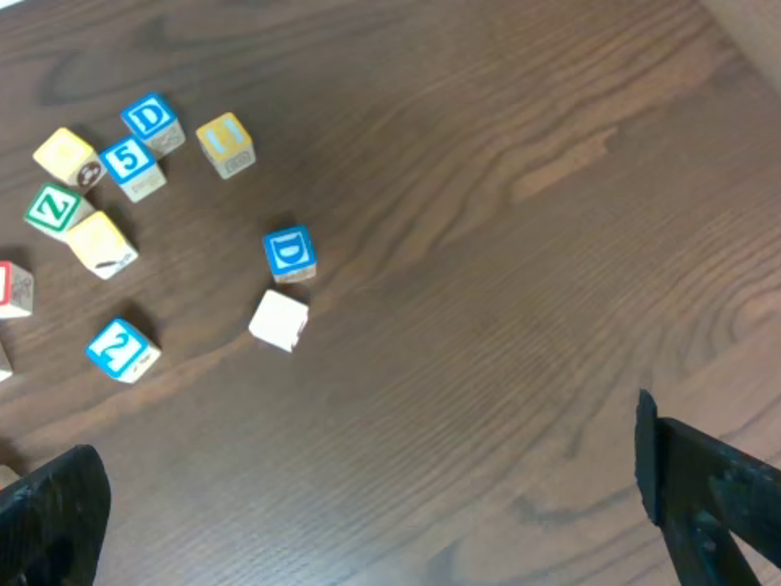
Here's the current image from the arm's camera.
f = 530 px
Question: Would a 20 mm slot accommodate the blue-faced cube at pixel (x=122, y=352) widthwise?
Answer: no

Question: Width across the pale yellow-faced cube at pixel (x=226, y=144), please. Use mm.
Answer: about 35 mm

